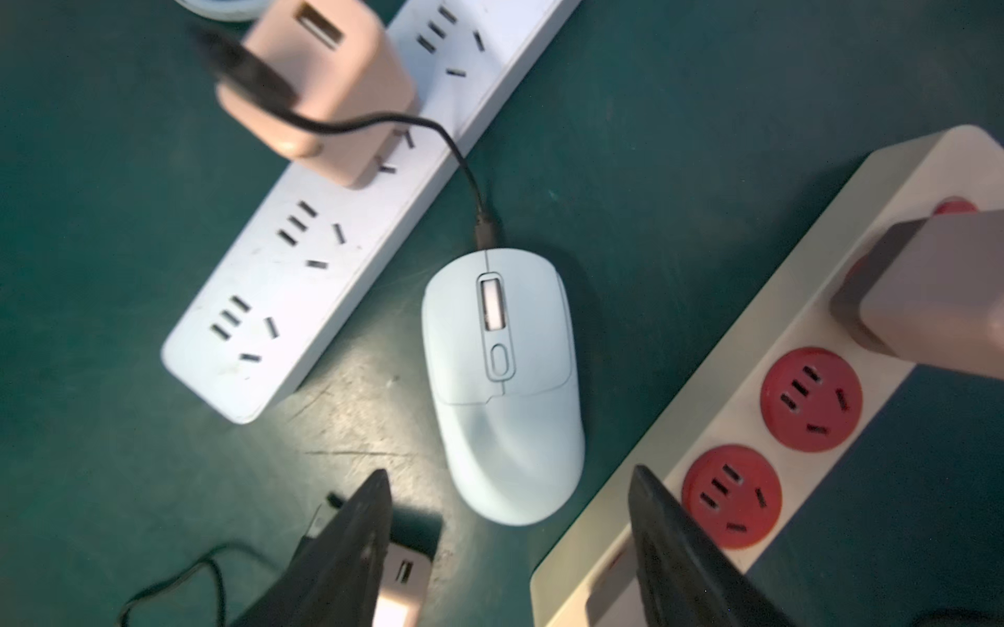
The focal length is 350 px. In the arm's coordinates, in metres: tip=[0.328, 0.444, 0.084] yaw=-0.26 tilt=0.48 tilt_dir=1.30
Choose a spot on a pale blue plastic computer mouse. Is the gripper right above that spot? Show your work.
Pale blue plastic computer mouse: at (503, 385)
Spot straight below the gripper: (502, 443)
Gap right in the image ~ 0.000 m
Gap up in the image ~ 0.021 m
Image right, in the arm's axes = (cos(yaw), sin(yaw)) = (cos(-0.26), sin(-0.26)) = (0.966, -0.257)
Image up, in the arm's axes = (-sin(yaw), cos(yaw)) = (0.257, 0.966)
Move = gap right * image right + gap up * image up = 0.000 * (0.966, -0.257) + 0.021 * (0.257, 0.966) = (0.005, 0.020) m
Target = tip + move = (0.328, 0.444) + (0.005, 0.020) = (0.333, 0.464) m
Distance to move = sqrt(0.005**2 + 0.020**2) = 0.021 m
Lined up (within 0.02 m)? 0.021 >= 0.02, so no
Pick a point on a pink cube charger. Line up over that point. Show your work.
Pink cube charger: at (320, 87)
Spot straight below the gripper: (502, 443)
Gap right in the image ~ -0.046 m
Gap up in the image ~ 0.099 m
Image right, in the arm's axes = (cos(yaw), sin(yaw)) = (cos(-0.26), sin(-0.26)) = (0.966, -0.257)
Image up, in the arm's axes = (-sin(yaw), cos(yaw)) = (0.257, 0.966)
Move = gap right * image right + gap up * image up = -0.046 * (0.966, -0.257) + 0.099 * (0.257, 0.966) = (-0.019, 0.107) m
Target = tip + move = (0.328, 0.444) + (-0.019, 0.107) = (0.309, 0.551) m
Distance to move = sqrt((-0.019)**2 + 0.107**2) = 0.109 m
Lined up already (within 0.02 m)? 0.109 >= 0.02, so no
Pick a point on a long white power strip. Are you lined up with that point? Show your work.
Long white power strip: at (359, 228)
Spot straight below the gripper: (502, 443)
Gap right in the image ~ -0.055 m
Gap up in the image ~ 0.075 m
Image right, in the arm's axes = (cos(yaw), sin(yaw)) = (cos(-0.26), sin(-0.26)) = (0.966, -0.257)
Image up, in the arm's axes = (-sin(yaw), cos(yaw)) = (0.257, 0.966)
Move = gap right * image right + gap up * image up = -0.055 * (0.966, -0.257) + 0.075 * (0.257, 0.966) = (-0.034, 0.087) m
Target = tip + move = (0.328, 0.444) + (-0.034, 0.087) = (0.294, 0.531) m
Distance to move = sqrt((-0.034)**2 + 0.087**2) = 0.093 m
Lined up (within 0.02 m)? 0.093 >= 0.02, so no
